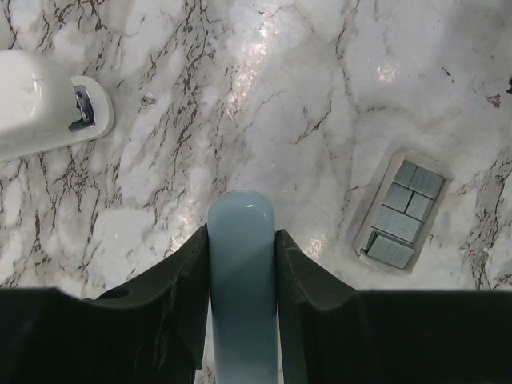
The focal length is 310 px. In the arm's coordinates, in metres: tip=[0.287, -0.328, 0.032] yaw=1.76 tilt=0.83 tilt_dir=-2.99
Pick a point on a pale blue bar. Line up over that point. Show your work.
Pale blue bar: pixel (240, 312)
Spot straight below the gripper: (244, 235)
Gap right in the picture ≈ -0.002 m
Gap up in the picture ≈ -0.028 m
Picture right, in the arm's axes = (cos(yaw), sin(yaw)) = (cos(1.76), sin(1.76)) = (-0.188, 0.982)
Picture up, in the arm's axes = (-sin(yaw), cos(yaw)) = (-0.982, -0.188)
Move = gap right × picture right + gap up × picture up = -0.002 × (-0.188, 0.982) + (-0.028) × (-0.982, -0.188) = (0.028, 0.003) m
Goal = tip + move = (0.287, -0.328) + (0.028, 0.003) = (0.315, -0.325) m
Length of the move = √(0.028² + 0.003²) = 0.028 m
Lined up to begin with (within 0.02 m)? 0.028 ≥ 0.02, so no
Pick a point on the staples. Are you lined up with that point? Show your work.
Staples: pixel (398, 212)
Spot straight below the gripper: (244, 235)
Gap right in the picture ≈ 0.079 m
Gap up in the picture ≈ 0.009 m
Picture right, in the arm's axes = (cos(yaw), sin(yaw)) = (cos(1.76), sin(1.76)) = (-0.188, 0.982)
Picture up, in the arm's axes = (-sin(yaw), cos(yaw)) = (-0.982, -0.188)
Move = gap right × picture right + gap up × picture up = 0.079 × (-0.188, 0.982) + 0.009 × (-0.982, -0.188) = (-0.024, 0.076) m
Goal = tip + move = (0.287, -0.328) + (-0.024, 0.076) = (0.263, -0.252) m
Length of the move = √((-0.024)² + 0.076²) = 0.080 m
Lined up (within 0.02 m)? 0.080 ≥ 0.02, so no
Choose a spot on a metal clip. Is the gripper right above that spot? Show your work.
Metal clip: pixel (82, 114)
Spot straight below the gripper: (244, 235)
Gap right in the picture ≈ -0.077 m
Gap up in the picture ≈ 0.057 m
Picture right, in the arm's axes = (cos(yaw), sin(yaw)) = (cos(1.76), sin(1.76)) = (-0.188, 0.982)
Picture up, in the arm's axes = (-sin(yaw), cos(yaw)) = (-0.982, -0.188)
Move = gap right × picture right + gap up × picture up = -0.077 × (-0.188, 0.982) + 0.057 × (-0.982, -0.188) = (-0.041, -0.086) m
Goal = tip + move = (0.287, -0.328) + (-0.041, -0.086) = (0.246, -0.414) m
Length of the move = √((-0.041)² + (-0.086)²) = 0.095 m
Lined up (within 0.02 m)? 0.095 ≥ 0.02, so no
